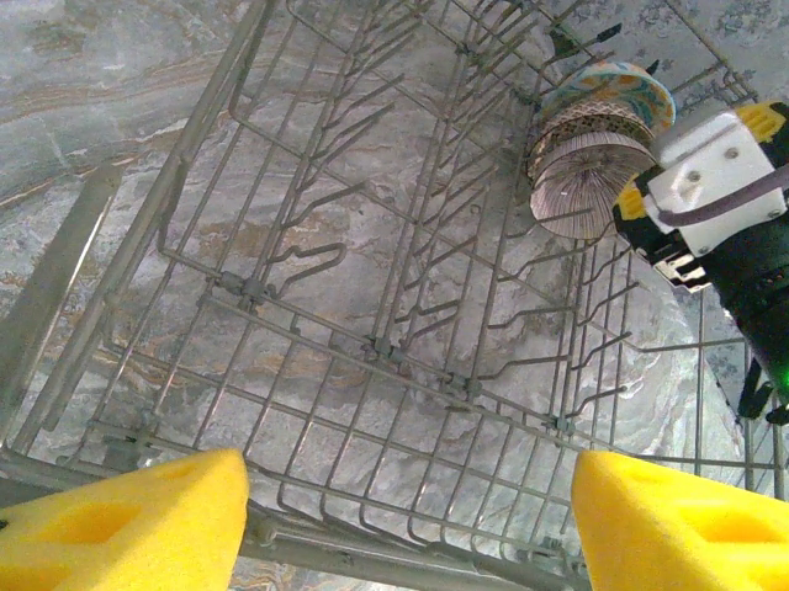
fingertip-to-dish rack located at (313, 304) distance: 29 centimetres
